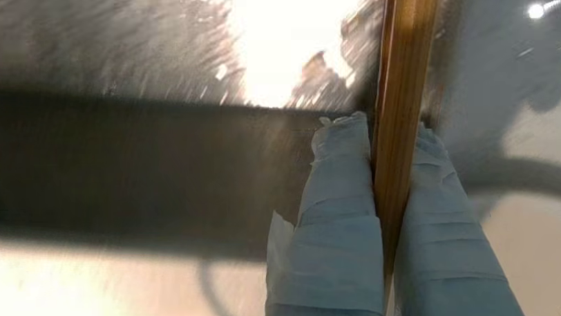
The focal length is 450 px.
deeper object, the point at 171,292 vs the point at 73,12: the point at 171,292
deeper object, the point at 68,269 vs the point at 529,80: the point at 68,269
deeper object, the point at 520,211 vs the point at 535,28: the point at 520,211
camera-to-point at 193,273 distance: 32.3 centimeters
